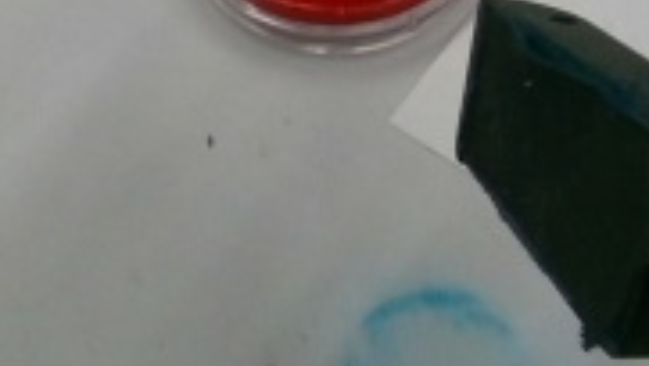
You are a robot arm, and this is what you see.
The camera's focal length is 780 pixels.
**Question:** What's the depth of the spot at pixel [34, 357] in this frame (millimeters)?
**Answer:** 176

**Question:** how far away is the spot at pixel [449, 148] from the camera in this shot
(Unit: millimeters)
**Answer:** 192

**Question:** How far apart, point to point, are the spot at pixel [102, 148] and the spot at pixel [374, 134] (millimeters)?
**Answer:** 68

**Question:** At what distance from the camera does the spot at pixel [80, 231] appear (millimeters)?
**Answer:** 186

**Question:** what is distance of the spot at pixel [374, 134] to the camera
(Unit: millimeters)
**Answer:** 194

